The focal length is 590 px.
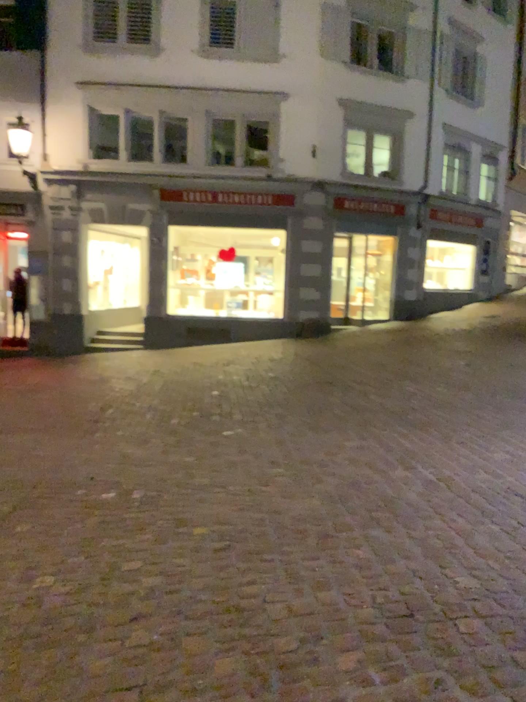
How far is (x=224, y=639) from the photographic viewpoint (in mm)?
2080

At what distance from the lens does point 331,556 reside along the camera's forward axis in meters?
2.63

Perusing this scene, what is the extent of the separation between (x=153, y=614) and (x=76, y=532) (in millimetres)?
1056

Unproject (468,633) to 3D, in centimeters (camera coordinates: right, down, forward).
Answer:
(70, 98, 199)

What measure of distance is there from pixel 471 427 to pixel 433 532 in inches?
75.1

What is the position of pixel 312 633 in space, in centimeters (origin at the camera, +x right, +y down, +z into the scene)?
(18, 102, 206)

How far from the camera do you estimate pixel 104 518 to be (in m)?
3.33

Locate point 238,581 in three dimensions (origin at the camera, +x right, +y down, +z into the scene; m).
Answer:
(-0.10, 1.00, 2.47)

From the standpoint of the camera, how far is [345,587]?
2.35m

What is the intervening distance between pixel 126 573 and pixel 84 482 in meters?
1.48

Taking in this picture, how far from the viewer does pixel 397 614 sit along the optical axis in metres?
2.13

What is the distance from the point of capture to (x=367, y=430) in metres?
4.71

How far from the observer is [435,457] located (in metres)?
3.90

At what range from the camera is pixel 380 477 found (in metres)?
3.63

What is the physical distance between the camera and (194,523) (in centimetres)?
315

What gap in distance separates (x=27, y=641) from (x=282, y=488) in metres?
1.74
